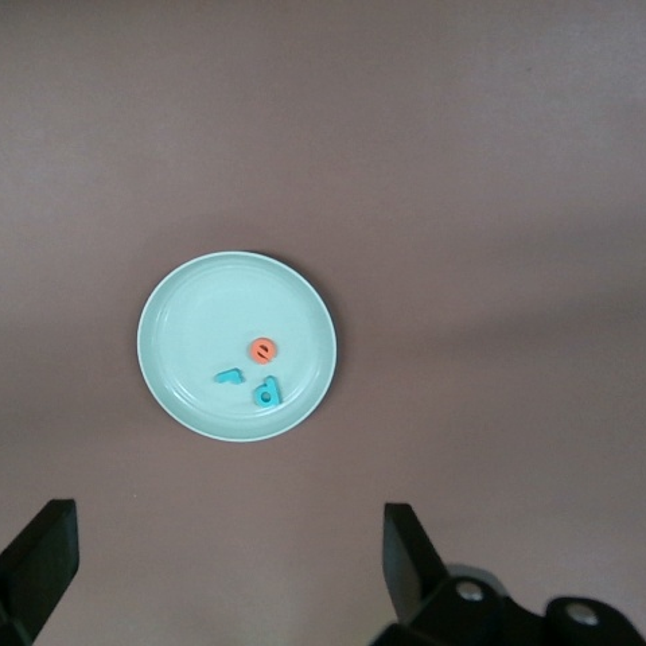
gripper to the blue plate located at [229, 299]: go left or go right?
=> left
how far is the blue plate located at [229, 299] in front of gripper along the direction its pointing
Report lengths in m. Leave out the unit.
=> 0.368
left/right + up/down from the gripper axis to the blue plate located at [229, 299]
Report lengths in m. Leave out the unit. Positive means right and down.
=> -0.026, -0.043
